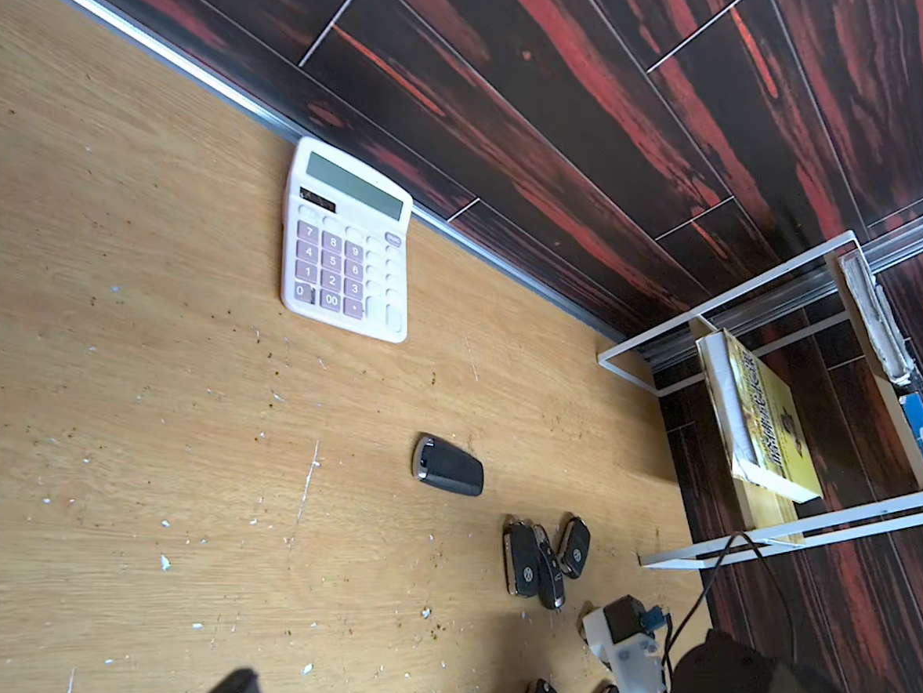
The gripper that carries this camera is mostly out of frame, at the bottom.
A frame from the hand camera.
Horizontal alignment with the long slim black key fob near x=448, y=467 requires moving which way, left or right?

left

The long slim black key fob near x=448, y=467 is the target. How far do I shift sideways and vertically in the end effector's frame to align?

left 5.6 cm / down 18.5 cm

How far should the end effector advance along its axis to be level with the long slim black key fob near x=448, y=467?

33.7 cm

